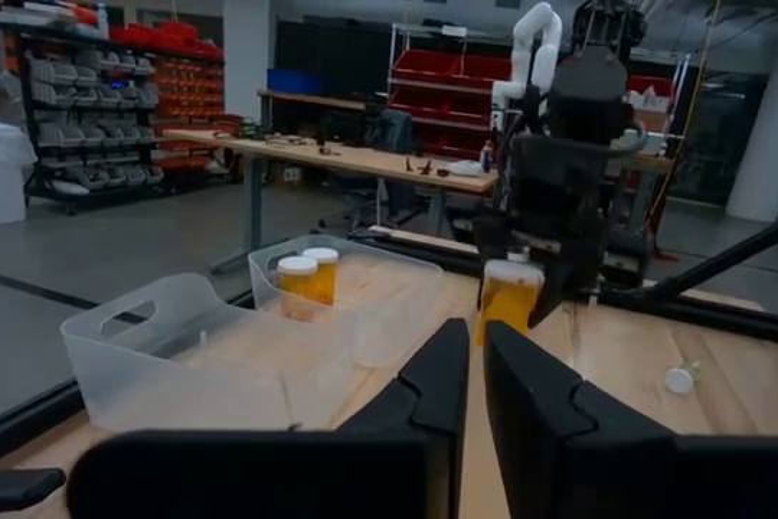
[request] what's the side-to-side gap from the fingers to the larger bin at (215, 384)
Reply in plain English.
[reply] 166 millimetres to the left to line up with the larger bin at (215, 384).
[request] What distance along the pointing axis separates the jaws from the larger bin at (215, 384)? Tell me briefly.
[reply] Estimated 177 millimetres.
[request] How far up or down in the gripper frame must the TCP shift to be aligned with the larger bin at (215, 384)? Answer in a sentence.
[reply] You need 133 millimetres down.
